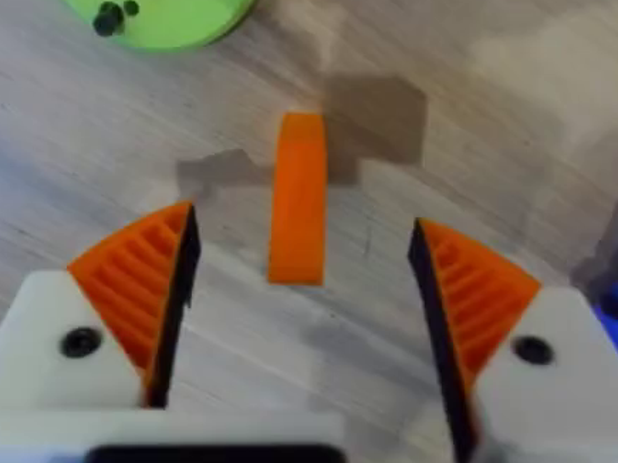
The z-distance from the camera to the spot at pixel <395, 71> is 24.4 centimetres.
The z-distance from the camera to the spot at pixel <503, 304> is 17.4 centimetres.
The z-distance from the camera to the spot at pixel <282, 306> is 29.5 centimetres.
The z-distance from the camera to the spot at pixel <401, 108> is 25.1 centimetres.
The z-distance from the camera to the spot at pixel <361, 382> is 31.7 centimetres.
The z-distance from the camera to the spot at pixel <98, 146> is 25.7 centimetres.
